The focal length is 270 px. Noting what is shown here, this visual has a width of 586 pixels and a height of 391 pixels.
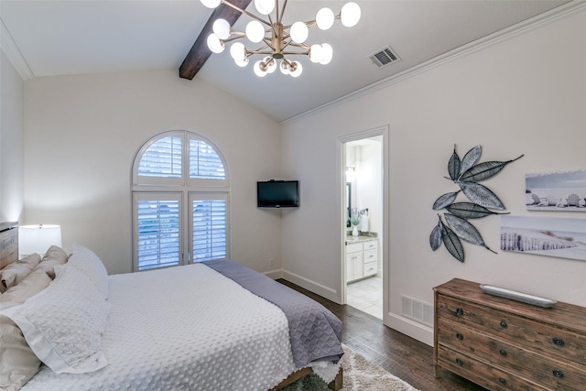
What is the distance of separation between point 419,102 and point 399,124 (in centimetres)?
30

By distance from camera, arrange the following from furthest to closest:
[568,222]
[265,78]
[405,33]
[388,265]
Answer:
1. [265,78]
2. [388,265]
3. [405,33]
4. [568,222]

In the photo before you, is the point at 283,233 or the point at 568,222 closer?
the point at 568,222

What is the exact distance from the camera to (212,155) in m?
4.27

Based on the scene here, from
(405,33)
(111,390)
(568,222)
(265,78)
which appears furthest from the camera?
(265,78)

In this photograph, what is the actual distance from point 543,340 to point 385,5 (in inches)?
106

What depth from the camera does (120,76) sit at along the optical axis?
352 centimetres

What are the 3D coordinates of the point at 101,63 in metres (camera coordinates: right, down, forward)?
(-2.26, -1.55, 3.15)

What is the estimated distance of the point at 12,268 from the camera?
70.9 inches

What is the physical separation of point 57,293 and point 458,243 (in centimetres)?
301

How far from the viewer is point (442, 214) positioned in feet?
8.50

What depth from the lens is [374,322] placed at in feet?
10.4

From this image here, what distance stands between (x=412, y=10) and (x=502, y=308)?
2.39 meters

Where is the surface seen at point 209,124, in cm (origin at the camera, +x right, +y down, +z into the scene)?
(-131, -110, 419)

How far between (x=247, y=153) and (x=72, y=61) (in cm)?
243

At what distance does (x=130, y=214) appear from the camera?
3590mm

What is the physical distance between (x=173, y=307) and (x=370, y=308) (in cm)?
261

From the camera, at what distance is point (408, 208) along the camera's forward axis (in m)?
2.88

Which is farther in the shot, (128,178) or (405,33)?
(128,178)

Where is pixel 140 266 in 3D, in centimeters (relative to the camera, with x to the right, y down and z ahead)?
(-209, 97, 366)

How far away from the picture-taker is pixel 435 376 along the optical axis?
221cm

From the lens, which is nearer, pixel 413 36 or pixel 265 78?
pixel 413 36

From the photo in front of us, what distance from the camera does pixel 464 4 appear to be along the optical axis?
2062 mm
